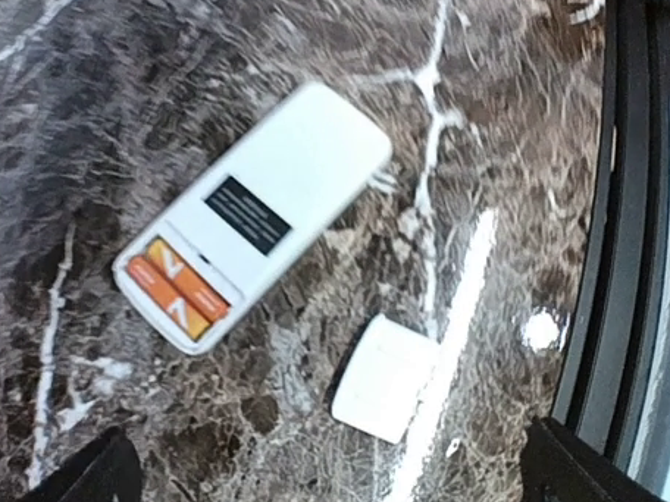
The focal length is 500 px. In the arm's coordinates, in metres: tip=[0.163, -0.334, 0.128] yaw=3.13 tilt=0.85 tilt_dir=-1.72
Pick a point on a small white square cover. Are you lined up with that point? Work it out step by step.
Small white square cover: at (387, 373)
Where the gripper would land if it went straight down: (293, 427)
Gap right in the picture ≈ 0.040 m
Gap up in the picture ≈ 0.022 m
Picture right, in the arm's axes = (cos(yaw), sin(yaw)) = (cos(3.13), sin(3.13)) = (-1.000, 0.012)
Picture up, in the arm's axes = (-sin(yaw), cos(yaw)) = (-0.012, -1.000)
Move = gap right · picture right + gap up · picture up = 0.040 · (-1.000, 0.012) + 0.022 · (-0.012, -1.000) = (-0.040, -0.022) m
New position = tip + move = (0.163, -0.334) + (-0.040, -0.022) = (0.123, -0.356) m
Distance to move = √((-0.040)² + (-0.022)²) = 0.046 m
Lined up (within 0.02 m)? 0.046 ≥ 0.02, so no
